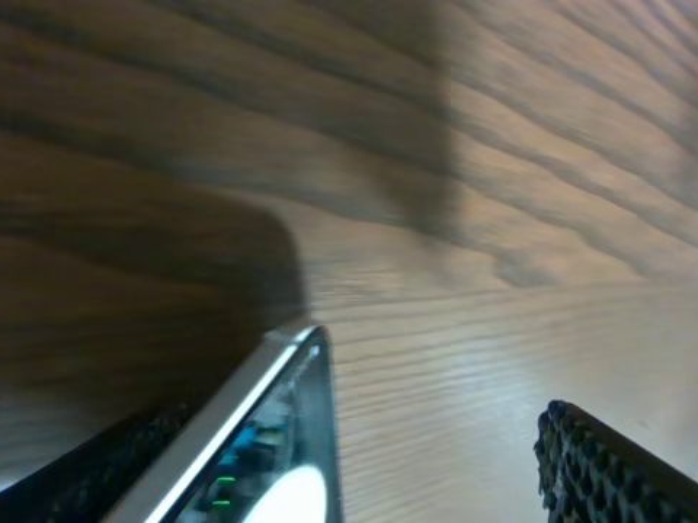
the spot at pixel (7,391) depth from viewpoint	78mm
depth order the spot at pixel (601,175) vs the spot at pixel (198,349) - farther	the spot at pixel (601,175)
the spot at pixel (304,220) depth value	97mm
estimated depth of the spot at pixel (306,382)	100mm
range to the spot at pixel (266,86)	83mm
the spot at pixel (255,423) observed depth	82mm
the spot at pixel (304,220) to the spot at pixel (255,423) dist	40mm
